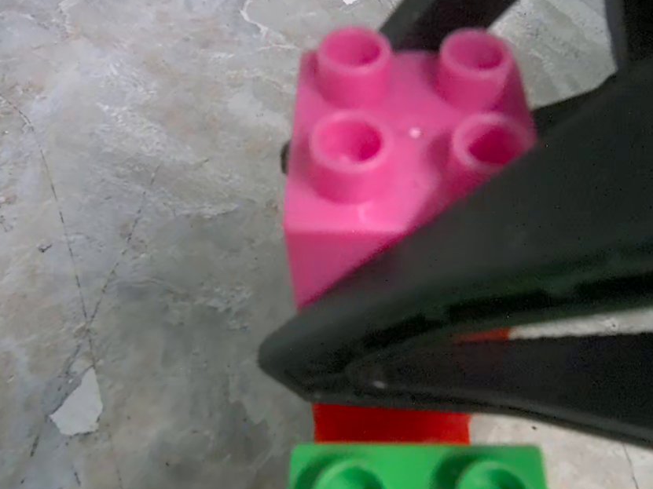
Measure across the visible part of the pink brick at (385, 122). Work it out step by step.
Actual size ≈ 3.4 cm
Edges: (286, 191), (503, 42)
Apparent size = sqrt((503 - 286)^2 + (191 - 42)^2) = 263 px
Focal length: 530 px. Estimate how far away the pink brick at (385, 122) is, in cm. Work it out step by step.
Distance from the camera = focal length * actual size / apparent size = 530 * 3.4 / 263 = 6.9 cm
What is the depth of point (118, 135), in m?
0.234
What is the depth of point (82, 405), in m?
0.166
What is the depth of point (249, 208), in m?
0.213
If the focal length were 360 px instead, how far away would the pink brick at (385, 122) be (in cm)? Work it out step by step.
Distance from the camera = focal length * actual size / apparent size = 360 * 3.4 / 263 = 4.7 cm
